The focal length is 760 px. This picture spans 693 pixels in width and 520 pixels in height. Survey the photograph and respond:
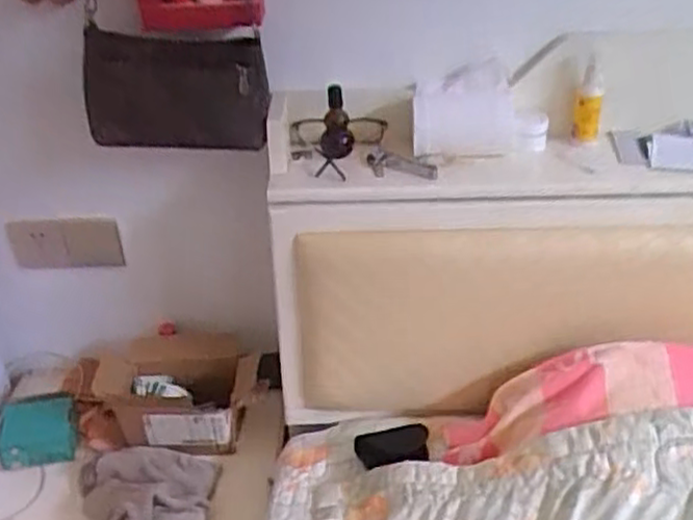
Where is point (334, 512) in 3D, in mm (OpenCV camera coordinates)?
(-15, 315, 949)

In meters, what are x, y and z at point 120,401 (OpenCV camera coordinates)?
(-0.333, 0.209, 1.121)

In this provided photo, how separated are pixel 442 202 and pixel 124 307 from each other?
602 millimetres

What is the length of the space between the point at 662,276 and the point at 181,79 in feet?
2.189

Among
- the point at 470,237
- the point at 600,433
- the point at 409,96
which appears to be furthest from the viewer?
the point at 409,96

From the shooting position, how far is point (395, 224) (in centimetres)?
100.2

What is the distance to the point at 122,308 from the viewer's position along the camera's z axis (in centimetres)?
128.1

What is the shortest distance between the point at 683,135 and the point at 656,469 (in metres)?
0.483

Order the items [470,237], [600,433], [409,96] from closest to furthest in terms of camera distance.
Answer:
[600,433]
[470,237]
[409,96]

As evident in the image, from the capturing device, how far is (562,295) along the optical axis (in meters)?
0.979

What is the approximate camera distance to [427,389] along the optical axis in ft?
3.403

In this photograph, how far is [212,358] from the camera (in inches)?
48.50

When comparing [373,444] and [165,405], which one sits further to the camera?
[165,405]

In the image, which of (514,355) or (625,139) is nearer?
(514,355)

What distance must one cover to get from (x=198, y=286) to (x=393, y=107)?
0.424 m

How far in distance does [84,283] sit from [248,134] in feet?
1.497

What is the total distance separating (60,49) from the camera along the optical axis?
0.969 meters

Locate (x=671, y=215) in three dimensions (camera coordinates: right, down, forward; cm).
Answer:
(41.5, -5.6, 97.0)

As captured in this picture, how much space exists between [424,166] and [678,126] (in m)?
0.372

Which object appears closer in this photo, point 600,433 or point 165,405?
point 600,433

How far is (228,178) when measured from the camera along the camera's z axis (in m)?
1.031

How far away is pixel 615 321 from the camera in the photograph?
989 mm

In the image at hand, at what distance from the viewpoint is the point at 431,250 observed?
0.948 m
